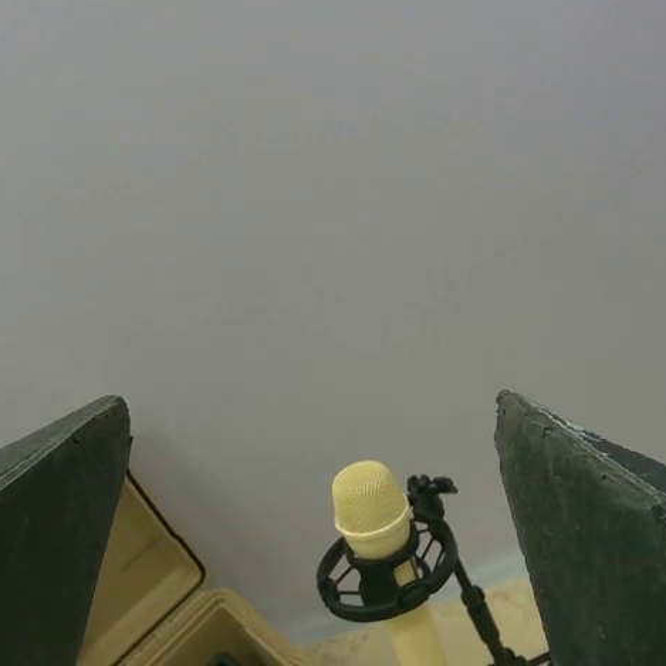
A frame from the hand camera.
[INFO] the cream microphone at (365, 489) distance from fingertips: 25 cm
